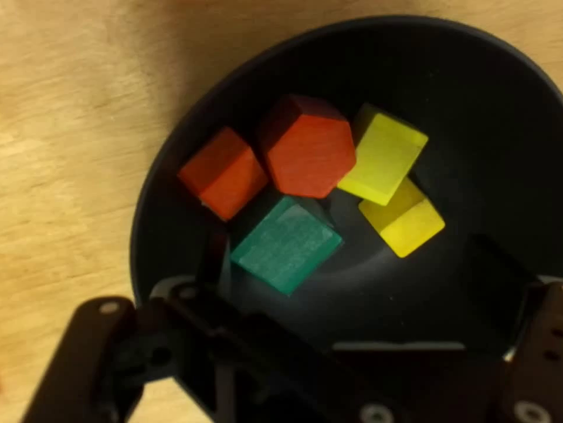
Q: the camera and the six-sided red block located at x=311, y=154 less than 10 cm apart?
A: no
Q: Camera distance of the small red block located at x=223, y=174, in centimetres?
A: 16.8
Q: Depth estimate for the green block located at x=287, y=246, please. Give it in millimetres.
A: 192
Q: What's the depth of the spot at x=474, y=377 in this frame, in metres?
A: 0.087
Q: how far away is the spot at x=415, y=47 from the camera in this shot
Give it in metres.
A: 0.146
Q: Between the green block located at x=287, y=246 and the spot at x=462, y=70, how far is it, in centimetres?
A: 9.7
